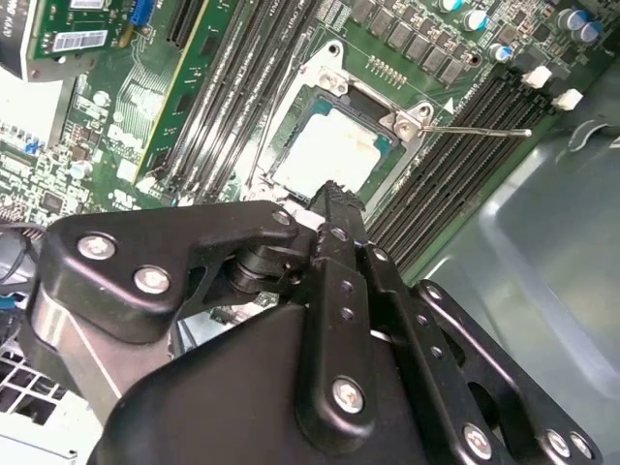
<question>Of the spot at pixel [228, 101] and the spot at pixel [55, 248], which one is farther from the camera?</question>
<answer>the spot at pixel [228, 101]</answer>
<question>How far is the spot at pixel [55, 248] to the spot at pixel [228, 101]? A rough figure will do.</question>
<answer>150 mm</answer>
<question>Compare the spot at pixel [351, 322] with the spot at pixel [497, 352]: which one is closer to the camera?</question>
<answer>the spot at pixel [351, 322]</answer>
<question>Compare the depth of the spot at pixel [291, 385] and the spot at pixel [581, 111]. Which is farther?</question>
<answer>the spot at pixel [581, 111]</answer>
